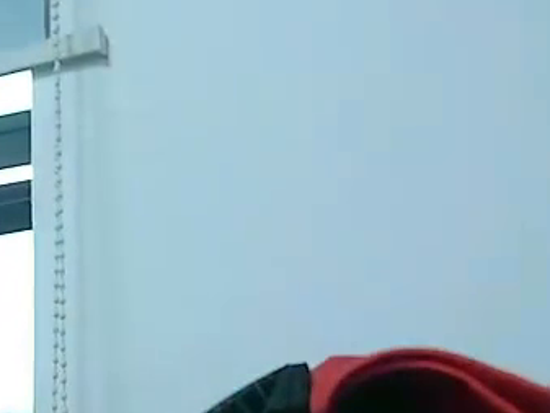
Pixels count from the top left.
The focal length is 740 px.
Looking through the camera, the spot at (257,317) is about 641 millimetres away.
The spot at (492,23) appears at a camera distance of 643 millimetres.
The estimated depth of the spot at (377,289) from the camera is 611 millimetres.
